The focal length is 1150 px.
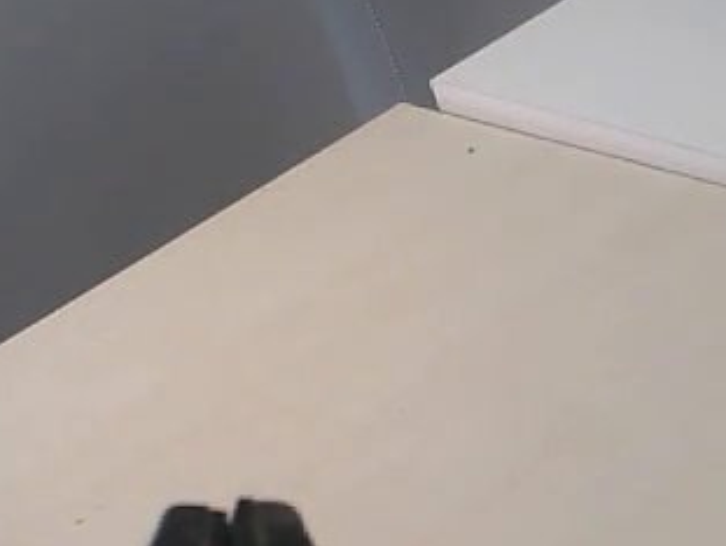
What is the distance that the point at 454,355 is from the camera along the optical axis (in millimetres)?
509

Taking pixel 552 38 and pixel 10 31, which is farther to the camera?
pixel 10 31

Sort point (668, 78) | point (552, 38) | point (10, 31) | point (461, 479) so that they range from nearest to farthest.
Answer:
point (461, 479) → point (668, 78) → point (552, 38) → point (10, 31)

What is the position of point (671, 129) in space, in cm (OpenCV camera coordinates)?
(15.3, -7.2, 60.3)

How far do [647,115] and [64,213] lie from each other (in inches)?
20.26

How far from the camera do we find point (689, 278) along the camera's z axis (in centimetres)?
49.7

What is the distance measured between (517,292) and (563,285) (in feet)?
0.07

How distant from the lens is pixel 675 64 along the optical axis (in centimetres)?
66.5

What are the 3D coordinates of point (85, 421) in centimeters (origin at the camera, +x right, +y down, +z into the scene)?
(-14.1, 7.5, 57.2)

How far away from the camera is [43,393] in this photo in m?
0.61

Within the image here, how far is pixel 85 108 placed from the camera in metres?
0.93

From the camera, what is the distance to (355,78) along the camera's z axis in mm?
1037

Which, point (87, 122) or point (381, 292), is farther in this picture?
point (87, 122)

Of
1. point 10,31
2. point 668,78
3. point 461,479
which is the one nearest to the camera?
point 461,479

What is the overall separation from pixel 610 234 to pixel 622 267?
0.03 meters

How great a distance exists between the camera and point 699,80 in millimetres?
638

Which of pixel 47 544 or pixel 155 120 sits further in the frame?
pixel 155 120

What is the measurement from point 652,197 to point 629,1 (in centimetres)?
24.6

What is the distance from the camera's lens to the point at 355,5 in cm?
101.4

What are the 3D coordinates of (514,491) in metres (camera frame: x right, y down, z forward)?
(0.054, 0.079, 0.426)

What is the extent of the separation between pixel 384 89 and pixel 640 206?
0.53 meters

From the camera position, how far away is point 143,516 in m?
0.49

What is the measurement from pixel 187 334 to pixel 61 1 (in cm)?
40.4
